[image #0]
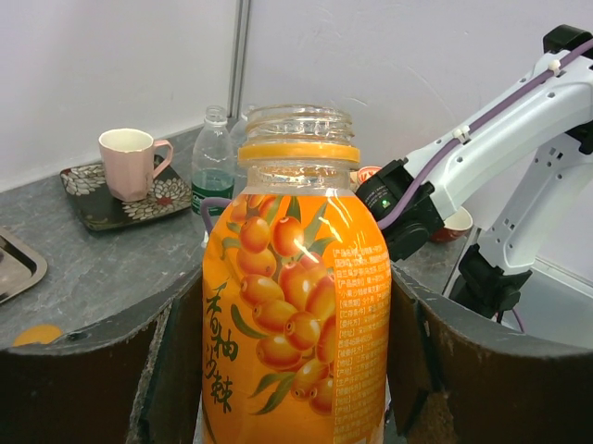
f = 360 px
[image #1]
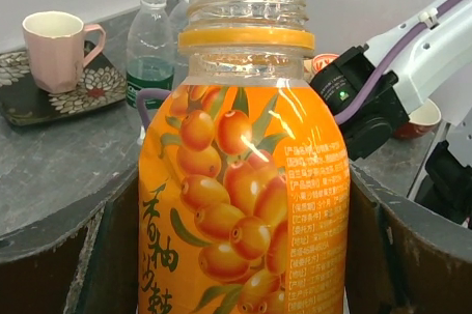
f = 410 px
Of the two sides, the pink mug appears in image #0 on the left.
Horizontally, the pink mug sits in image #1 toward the left.
